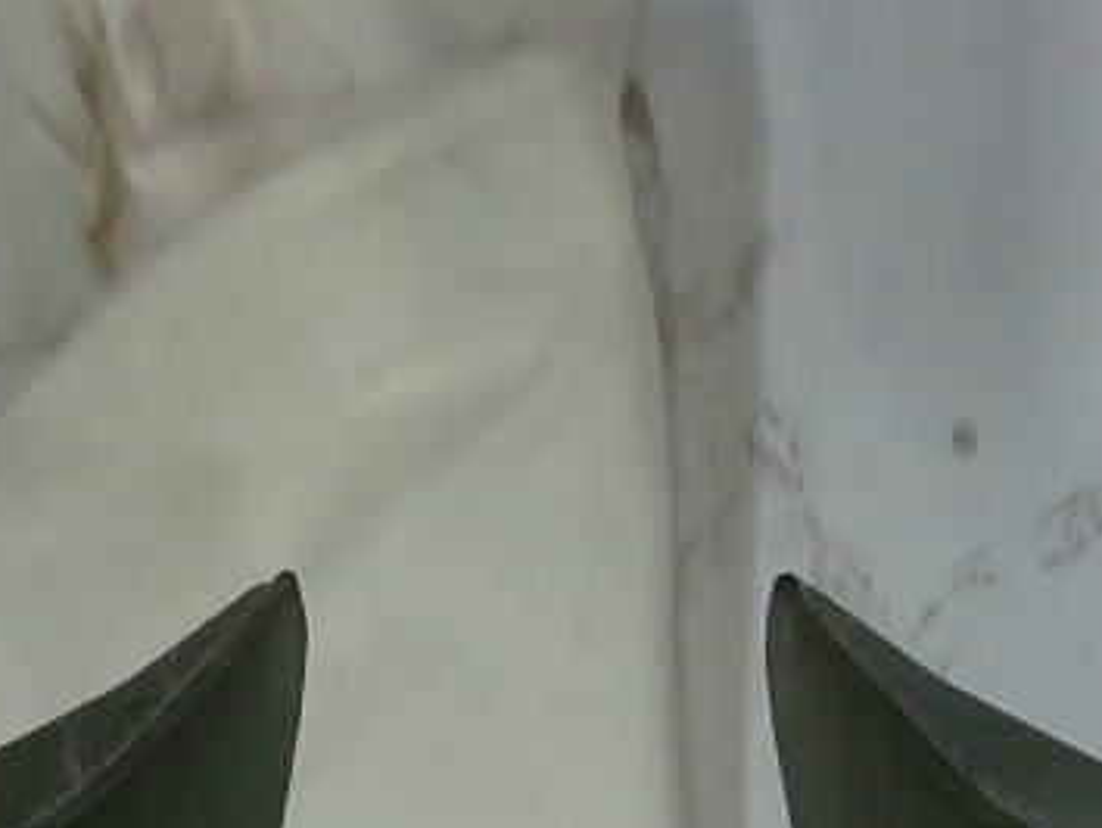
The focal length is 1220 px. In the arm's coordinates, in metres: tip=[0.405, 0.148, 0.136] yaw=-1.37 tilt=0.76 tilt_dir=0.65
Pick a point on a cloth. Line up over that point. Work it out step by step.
Cloth: at (213, 7)
Spot straight below the gripper: (753, 436)
Error right in the picture ≈ -0.130 m
Error up in the picture ≈ 0.095 m
Picture right, in the arm's axes = (cos(yaw), sin(yaw)) = (cos(-1.37), sin(-1.37)) = (0.199, -0.980)
Picture up, in the arm's axes = (-sin(yaw), cos(yaw)) = (0.980, 0.199)
Move = error right × picture right + error up × picture up = -0.130 × (0.199, -0.980) + 0.095 × (0.980, 0.199) = (0.067, 0.146) m
New position = tip + move = (0.405, 0.148) + (0.067, 0.146) = (0.472, 0.294) m
Length of the move = √(0.067² + 0.146²) = 0.161 m
Already lined up (within 0.02 m)? 0.161 ≥ 0.02, so no
